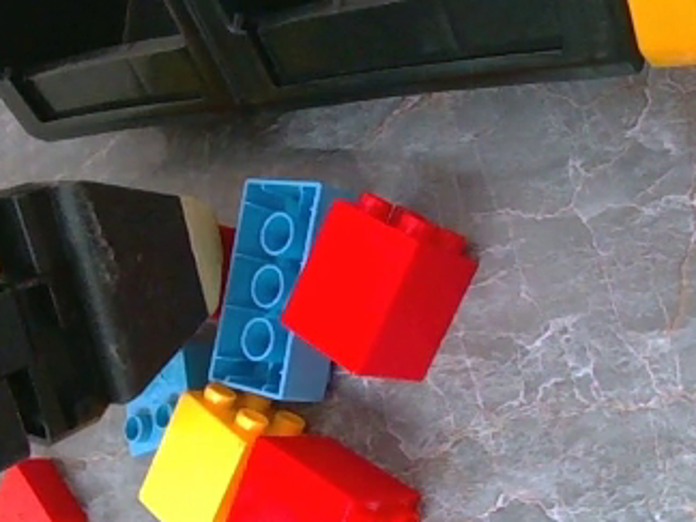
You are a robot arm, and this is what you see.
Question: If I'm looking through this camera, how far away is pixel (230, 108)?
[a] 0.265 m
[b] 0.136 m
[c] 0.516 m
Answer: [a] 0.265 m

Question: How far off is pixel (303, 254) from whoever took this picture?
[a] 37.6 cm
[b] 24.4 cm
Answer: [b] 24.4 cm

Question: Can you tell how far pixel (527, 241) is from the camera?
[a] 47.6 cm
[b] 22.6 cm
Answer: [b] 22.6 cm

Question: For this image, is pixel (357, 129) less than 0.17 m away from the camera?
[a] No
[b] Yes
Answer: [a] No

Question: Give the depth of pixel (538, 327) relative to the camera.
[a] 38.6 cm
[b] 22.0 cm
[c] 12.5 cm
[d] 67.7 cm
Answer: [b] 22.0 cm

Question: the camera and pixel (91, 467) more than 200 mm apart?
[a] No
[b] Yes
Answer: [b] Yes

